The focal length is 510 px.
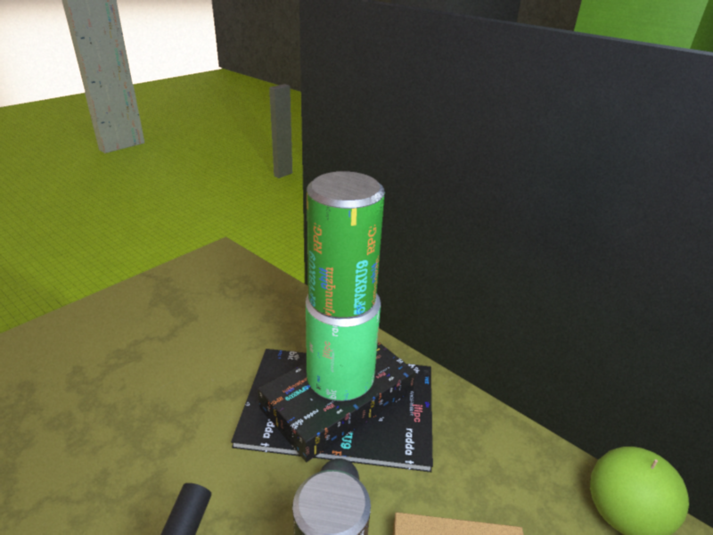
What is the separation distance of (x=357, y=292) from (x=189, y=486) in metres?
0.203

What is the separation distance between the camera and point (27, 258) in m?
2.138

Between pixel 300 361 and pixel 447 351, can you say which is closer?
pixel 300 361

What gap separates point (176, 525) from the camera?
340mm

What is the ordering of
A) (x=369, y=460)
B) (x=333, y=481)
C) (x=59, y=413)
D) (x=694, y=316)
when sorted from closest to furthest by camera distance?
(x=333, y=481)
(x=369, y=460)
(x=59, y=413)
(x=694, y=316)

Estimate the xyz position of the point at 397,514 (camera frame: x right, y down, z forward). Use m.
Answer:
(0.037, 0.219, 0.450)

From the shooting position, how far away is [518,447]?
1.794 ft

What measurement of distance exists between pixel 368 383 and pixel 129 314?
0.370 meters

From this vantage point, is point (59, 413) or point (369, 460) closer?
point (369, 460)

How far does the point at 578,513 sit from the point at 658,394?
0.892 feet

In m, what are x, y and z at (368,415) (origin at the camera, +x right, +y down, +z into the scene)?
(0.013, 0.161, 0.550)

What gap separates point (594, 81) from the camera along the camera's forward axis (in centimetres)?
57.4

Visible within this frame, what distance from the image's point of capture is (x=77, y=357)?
63.0 centimetres

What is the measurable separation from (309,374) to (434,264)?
379 mm

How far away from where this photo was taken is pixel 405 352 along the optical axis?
661 millimetres

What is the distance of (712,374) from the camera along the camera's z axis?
61.6cm

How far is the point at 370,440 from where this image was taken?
53.4 cm
